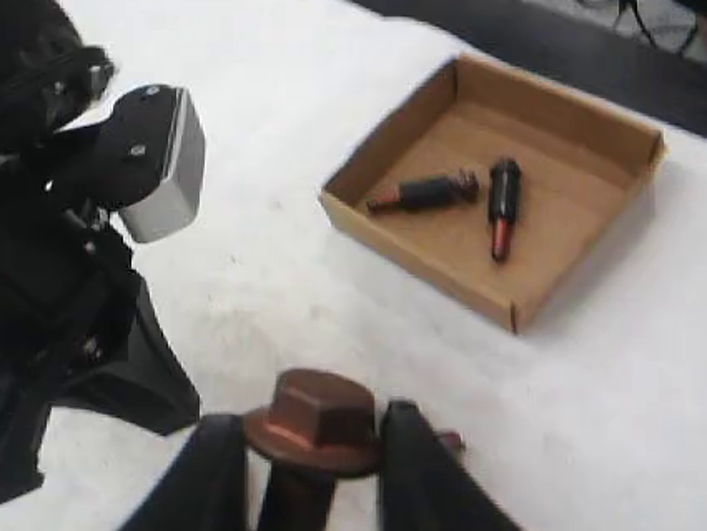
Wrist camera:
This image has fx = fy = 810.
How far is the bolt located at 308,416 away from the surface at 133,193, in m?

0.18 m

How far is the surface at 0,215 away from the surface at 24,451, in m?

0.08 m

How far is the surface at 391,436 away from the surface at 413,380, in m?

0.39 m

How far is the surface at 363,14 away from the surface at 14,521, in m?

0.46 m

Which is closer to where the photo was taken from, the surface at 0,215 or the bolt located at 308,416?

The bolt located at 308,416

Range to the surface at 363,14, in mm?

669 mm

